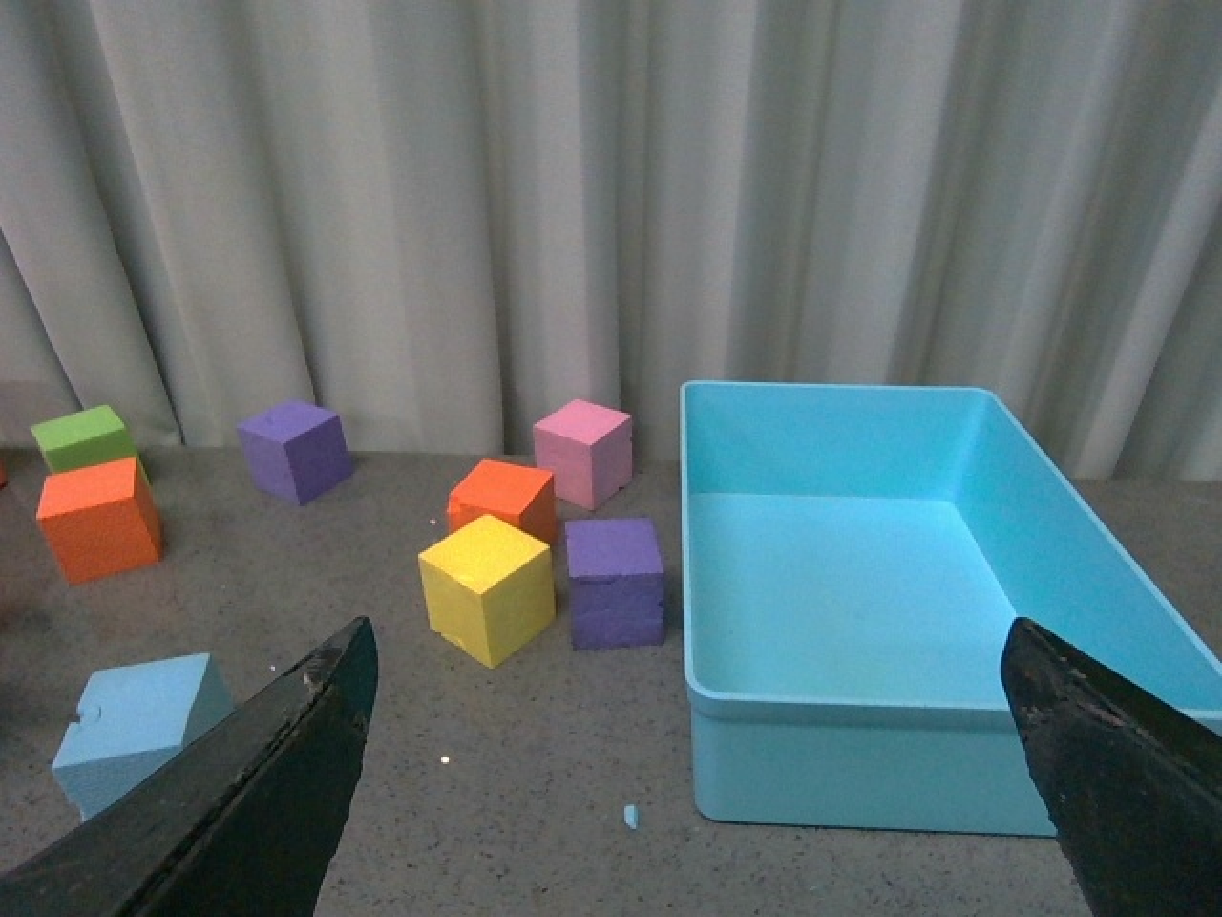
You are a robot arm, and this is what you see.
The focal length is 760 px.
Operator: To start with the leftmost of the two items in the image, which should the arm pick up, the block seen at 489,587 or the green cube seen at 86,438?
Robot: The green cube
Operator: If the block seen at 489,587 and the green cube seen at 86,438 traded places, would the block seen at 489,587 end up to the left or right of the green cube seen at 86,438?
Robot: Left
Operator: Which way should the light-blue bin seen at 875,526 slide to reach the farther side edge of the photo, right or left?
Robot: Left
